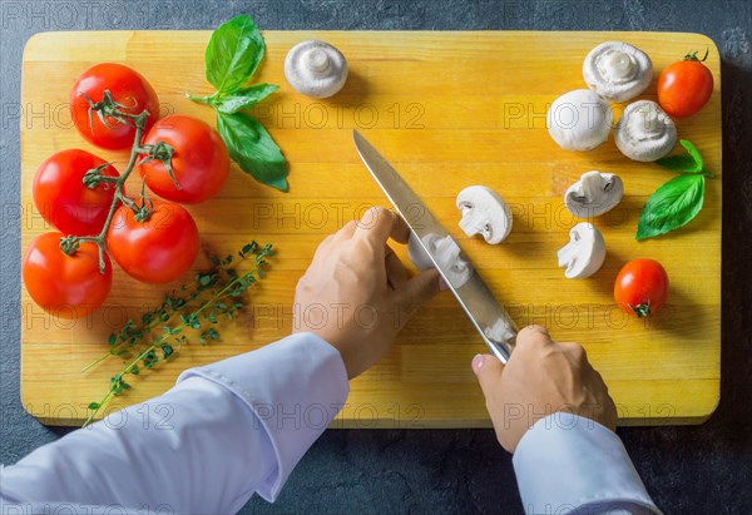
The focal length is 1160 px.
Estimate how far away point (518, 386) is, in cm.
71.8
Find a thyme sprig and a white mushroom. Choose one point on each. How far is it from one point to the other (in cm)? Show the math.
Thyme sprig: pixel (182, 320), depth ≈ 77.4 cm
White mushroom: pixel (617, 70), depth ≈ 77.3 cm
Gap in the image plane ≈ 33.5 cm
Depth gap = 77.4 − 77.3 = 0.1 cm
Distance = √(gap in the image plane² + depth gap²) = √(33.5² + 0.1²) = 33.5 cm
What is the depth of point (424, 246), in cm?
76.0
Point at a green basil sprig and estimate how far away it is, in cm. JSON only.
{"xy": [240, 98], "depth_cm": 77.9}
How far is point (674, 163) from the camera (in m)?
0.78
